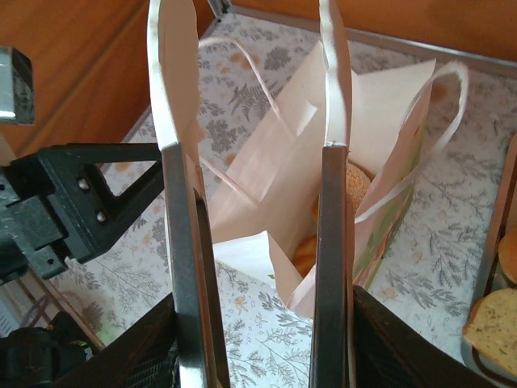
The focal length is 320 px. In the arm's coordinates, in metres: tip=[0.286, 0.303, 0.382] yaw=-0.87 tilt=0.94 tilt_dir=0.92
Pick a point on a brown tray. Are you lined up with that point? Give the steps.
Brown tray: pixel (494, 218)
Where the gripper would land if lowered straight down: (349, 333)
Offset right in the picture: about 0.204 m
Offset up in the picture: about 0.132 m
Picture right, in the arm's axes = (cos(yaw), sin(yaw)) = (cos(-0.87), sin(-0.87)) = (0.645, -0.764)
Picture up, in the arm's axes = (-sin(yaw), cos(yaw)) = (0.764, 0.645)
Move = offset right * picture right + offset up * picture up = 0.204 * (0.645, -0.764) + 0.132 * (0.764, 0.645) = (0.232, -0.071) m
Target = tip + move = (0.286, 0.303) + (0.232, -0.071) = (0.518, 0.232) m
Length of the move = sqrt(0.232^2 + (-0.071)^2) = 0.243 m
Lined up (within 0.02 m)? 0.243 >= 0.02, so no
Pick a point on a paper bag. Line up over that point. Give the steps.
Paper bag: pixel (266, 178)
Where the gripper would land if lowered straight down: (349, 333)
Offset right in the picture: about -0.042 m
Offset up in the picture: about 0.126 m
Picture right, in the arm's axes = (cos(yaw), sin(yaw)) = (cos(-0.87), sin(-0.87)) = (0.645, -0.764)
Picture up, in the arm's axes = (-sin(yaw), cos(yaw)) = (0.764, 0.645)
Move = offset right * picture right + offset up * picture up = -0.042 * (0.645, -0.764) + 0.126 * (0.764, 0.645) = (0.069, 0.113) m
Target = tip + move = (0.286, 0.303) + (0.069, 0.113) = (0.355, 0.416) m
Length of the move = sqrt(0.069^2 + 0.113^2) = 0.132 m
Lined up before the move (within 0.02 m)? 0.132 >= 0.02, so no
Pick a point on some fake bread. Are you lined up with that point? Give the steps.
Fake bread: pixel (353, 184)
Where the gripper would land if lowered straight down: (349, 333)
Offset right in the picture: about 0.033 m
Offset up in the picture: about 0.163 m
Picture right, in the arm's axes = (cos(yaw), sin(yaw)) = (cos(-0.87), sin(-0.87)) = (0.645, -0.764)
Picture up, in the arm's axes = (-sin(yaw), cos(yaw)) = (0.764, 0.645)
Move = offset right * picture right + offset up * picture up = 0.033 * (0.645, -0.764) + 0.163 * (0.764, 0.645) = (0.146, 0.080) m
Target = tip + move = (0.286, 0.303) + (0.146, 0.080) = (0.432, 0.383) m
Length of the move = sqrt(0.146^2 + 0.080^2) = 0.166 m
Lined up (within 0.02 m)? 0.166 >= 0.02, so no
